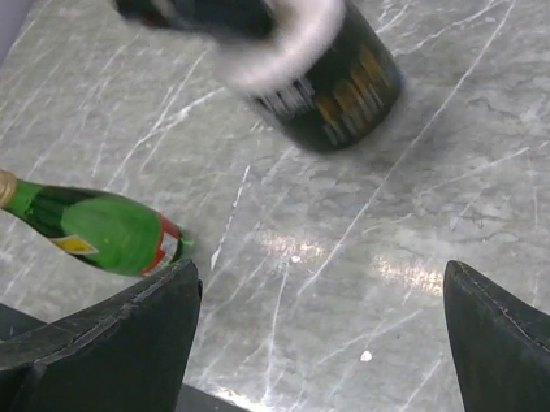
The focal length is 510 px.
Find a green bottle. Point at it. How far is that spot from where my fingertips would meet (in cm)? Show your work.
Where the fingertips would meet: pixel (319, 273), depth ≈ 14.9 cm
Green bottle: pixel (109, 231), depth ≈ 42.7 cm
Ahead = object depth − fingertip depth = 42.7 − 14.9 = 27.8 cm
Right of the fingertips ≈ -18.6 cm
Down from the fingertips ≈ 0.0 cm
Straight-line distance = √(ahead² + right² + down²) = √(27.8² + (-18.6)² + 0.0²) = 33.4 cm
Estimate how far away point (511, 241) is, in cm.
38.9
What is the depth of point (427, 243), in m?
0.413
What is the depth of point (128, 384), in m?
0.100
